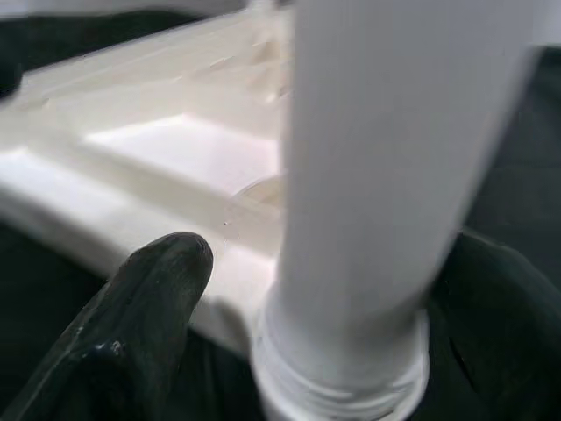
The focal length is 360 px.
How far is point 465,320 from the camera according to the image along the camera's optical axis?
7.0 centimetres

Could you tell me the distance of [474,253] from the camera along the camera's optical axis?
7.1cm

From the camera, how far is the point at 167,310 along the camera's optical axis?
0.222 feet

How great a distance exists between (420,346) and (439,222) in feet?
0.13

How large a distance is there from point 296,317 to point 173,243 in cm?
3.3

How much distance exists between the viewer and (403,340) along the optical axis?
86 millimetres

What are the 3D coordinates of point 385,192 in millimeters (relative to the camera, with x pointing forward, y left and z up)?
(61, -18, 2)

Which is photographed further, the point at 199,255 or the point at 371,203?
the point at 199,255

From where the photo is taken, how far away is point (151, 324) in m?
0.06

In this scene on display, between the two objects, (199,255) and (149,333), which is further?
(199,255)

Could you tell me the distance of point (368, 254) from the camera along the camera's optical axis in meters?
0.07

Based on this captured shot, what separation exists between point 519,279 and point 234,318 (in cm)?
8.4

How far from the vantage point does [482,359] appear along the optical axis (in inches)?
2.63

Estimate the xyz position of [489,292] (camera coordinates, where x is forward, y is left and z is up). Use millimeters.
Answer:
(68, -40, -17)

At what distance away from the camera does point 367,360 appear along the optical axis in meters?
0.08

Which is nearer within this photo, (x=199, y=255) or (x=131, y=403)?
(x=131, y=403)

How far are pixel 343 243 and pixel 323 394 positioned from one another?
0.04 m

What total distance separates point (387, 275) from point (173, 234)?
0.177 feet

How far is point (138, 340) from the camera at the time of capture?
0.06 meters

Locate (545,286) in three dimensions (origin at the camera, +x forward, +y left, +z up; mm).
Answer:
(64, -48, -15)
